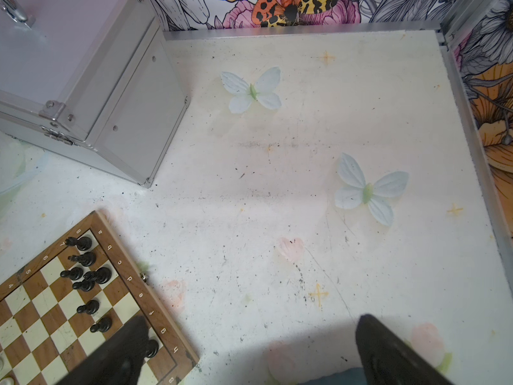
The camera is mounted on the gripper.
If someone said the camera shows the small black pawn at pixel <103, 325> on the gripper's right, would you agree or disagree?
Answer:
disagree
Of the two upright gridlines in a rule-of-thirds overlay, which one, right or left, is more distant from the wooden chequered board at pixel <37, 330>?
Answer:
right
